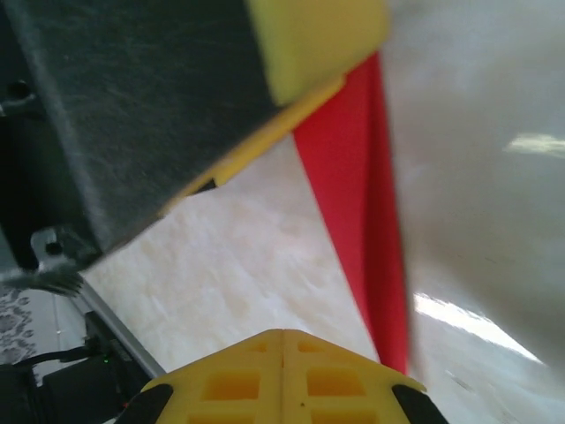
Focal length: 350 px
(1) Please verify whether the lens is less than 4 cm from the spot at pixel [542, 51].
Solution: no
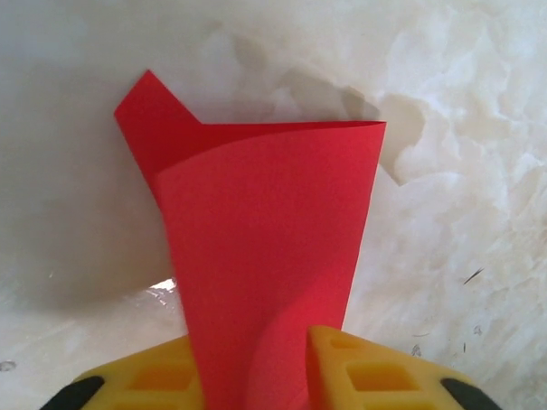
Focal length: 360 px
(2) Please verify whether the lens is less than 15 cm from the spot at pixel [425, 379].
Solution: yes
